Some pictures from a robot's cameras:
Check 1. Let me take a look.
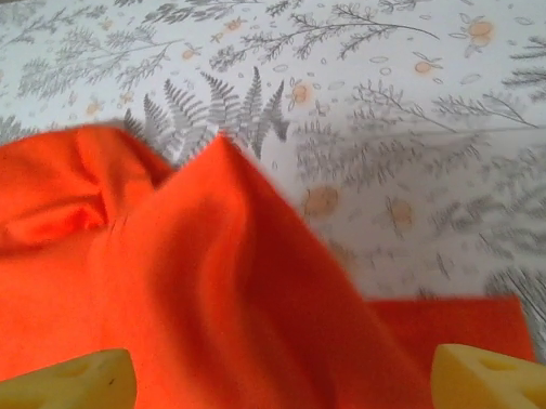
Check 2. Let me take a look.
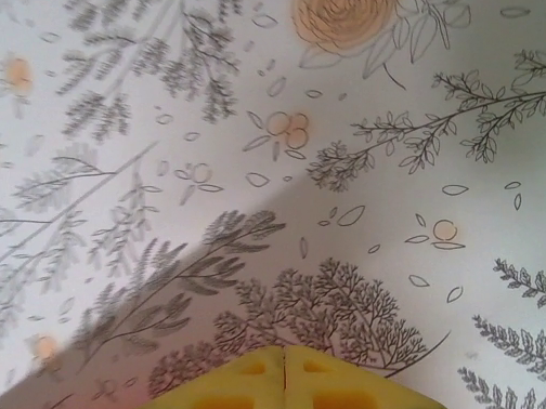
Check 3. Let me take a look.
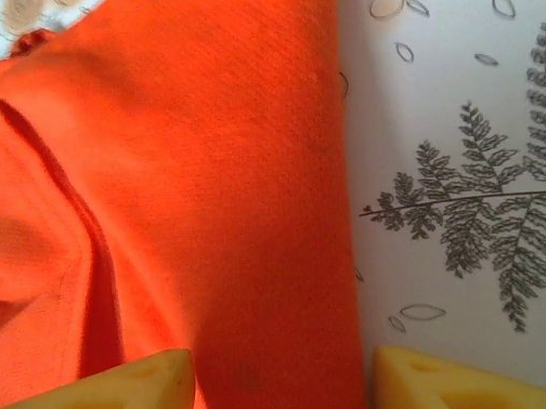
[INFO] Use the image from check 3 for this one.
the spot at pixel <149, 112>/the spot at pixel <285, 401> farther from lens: spot at pixel <149, 112>
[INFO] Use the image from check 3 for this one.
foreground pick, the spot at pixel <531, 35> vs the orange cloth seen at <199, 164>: spot at pixel <531, 35>
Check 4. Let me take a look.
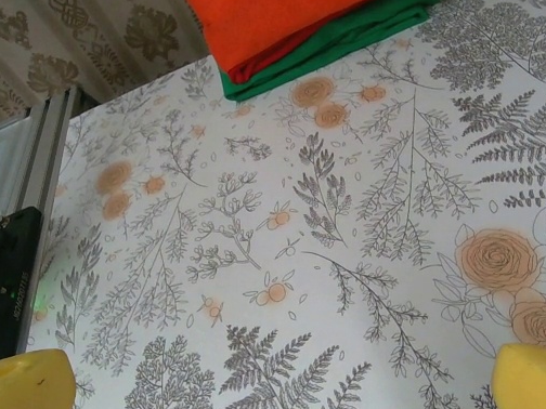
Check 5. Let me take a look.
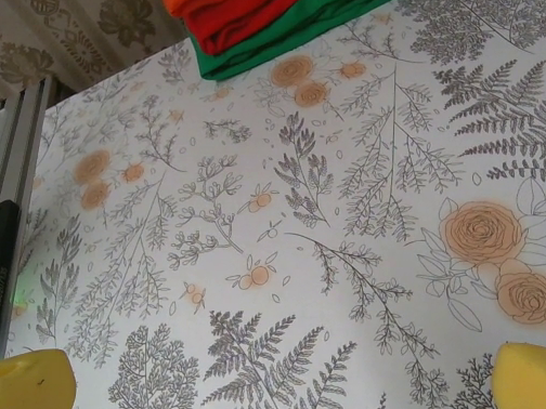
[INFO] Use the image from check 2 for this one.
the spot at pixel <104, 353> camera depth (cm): 18
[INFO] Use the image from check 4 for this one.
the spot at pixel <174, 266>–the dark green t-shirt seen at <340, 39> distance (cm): 25
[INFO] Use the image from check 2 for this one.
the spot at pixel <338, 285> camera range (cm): 15
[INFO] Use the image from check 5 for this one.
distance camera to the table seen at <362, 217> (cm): 26
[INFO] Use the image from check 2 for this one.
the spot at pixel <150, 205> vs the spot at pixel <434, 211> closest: spot at pixel <434, 211>
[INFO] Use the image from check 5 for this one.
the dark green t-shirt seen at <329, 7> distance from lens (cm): 38
